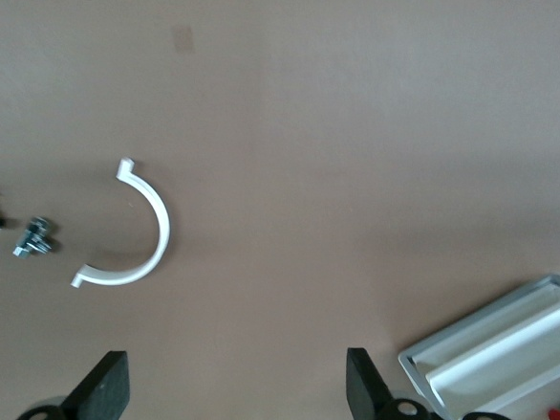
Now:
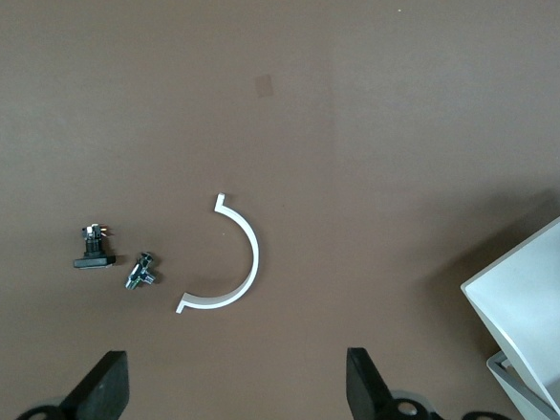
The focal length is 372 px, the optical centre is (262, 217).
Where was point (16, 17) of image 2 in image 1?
out of view
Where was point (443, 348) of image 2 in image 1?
[358, 340]
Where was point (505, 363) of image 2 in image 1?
[416, 358]
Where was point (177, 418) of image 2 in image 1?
hidden
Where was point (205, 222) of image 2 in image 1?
[109, 189]
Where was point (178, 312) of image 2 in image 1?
[75, 286]
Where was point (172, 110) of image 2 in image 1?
[72, 55]
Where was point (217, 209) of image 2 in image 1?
[121, 177]
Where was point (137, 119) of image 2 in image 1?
[28, 60]
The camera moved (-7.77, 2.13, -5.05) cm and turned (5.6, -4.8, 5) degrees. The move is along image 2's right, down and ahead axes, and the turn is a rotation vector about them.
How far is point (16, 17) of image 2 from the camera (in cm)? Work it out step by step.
Match in image 1: out of view, so can't triangulate
Depth ≈ 50.9 cm
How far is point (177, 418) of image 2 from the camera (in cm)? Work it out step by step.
Match in image 1: hidden, so can't triangulate
Depth ≈ 62.0 cm
